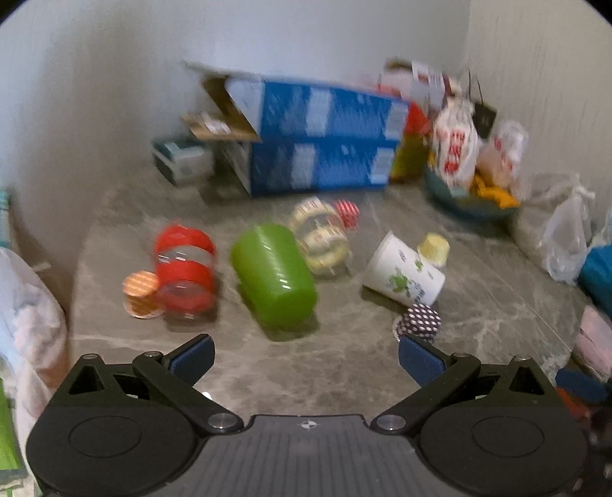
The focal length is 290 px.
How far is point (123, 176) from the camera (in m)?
0.506
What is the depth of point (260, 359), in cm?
24.6
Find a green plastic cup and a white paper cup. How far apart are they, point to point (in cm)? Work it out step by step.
Green plastic cup: pixel (277, 282), depth ≈ 24.7 cm
White paper cup: pixel (398, 273), depth ≈ 28.8 cm
Offset across the image ≈ 12.1 cm
Depth offset = 28.8 − 24.7 = 4.1 cm
Distance = √(offset across the image² + depth offset²) = √(12.1² + 4.1²) = 12.8 cm
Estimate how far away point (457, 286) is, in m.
0.364
